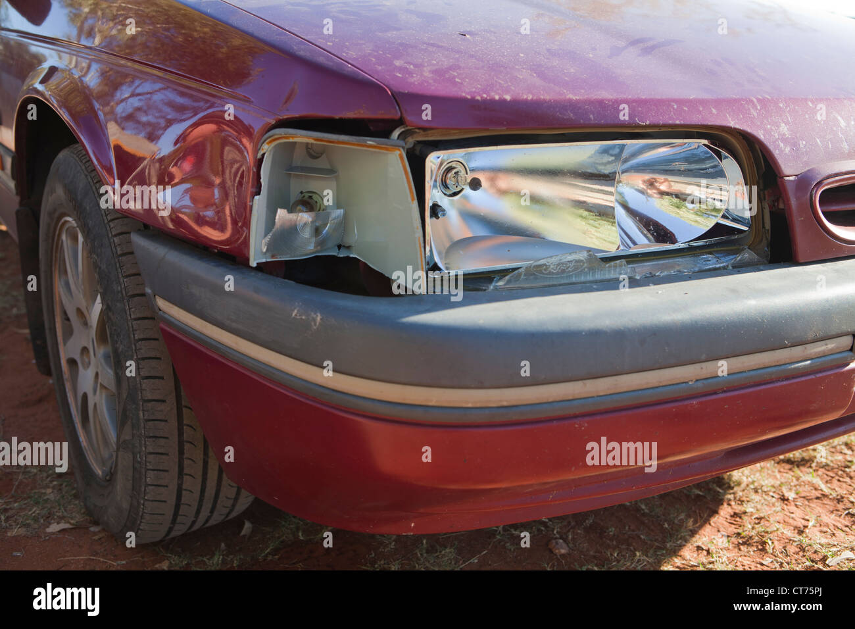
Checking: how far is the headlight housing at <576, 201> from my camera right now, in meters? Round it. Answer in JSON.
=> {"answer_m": 1.5}
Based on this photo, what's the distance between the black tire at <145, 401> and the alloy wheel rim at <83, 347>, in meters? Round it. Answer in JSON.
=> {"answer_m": 0.3}
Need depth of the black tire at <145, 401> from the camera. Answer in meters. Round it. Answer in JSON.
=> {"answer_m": 1.6}
